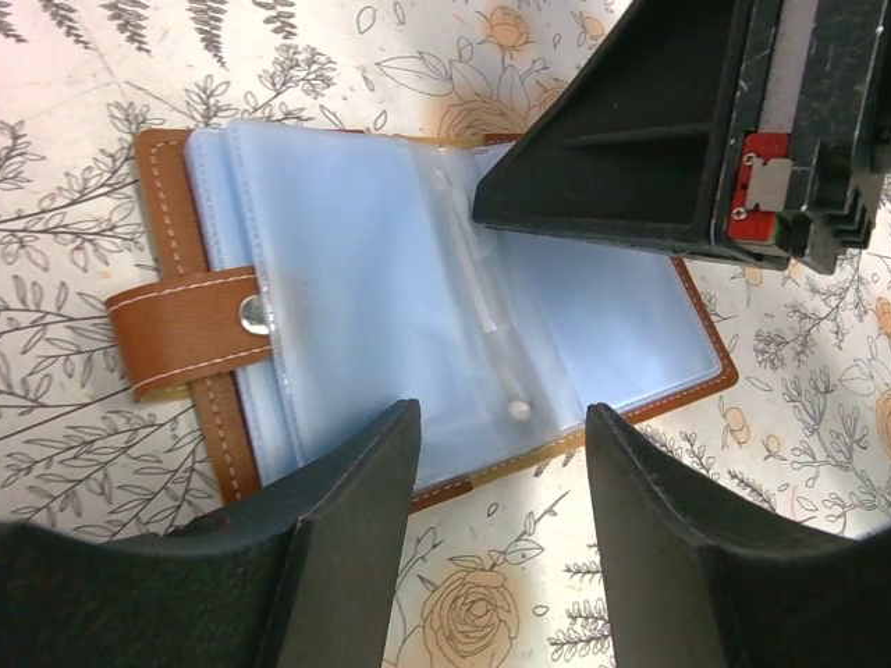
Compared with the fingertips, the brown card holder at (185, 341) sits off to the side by 68 mm left.
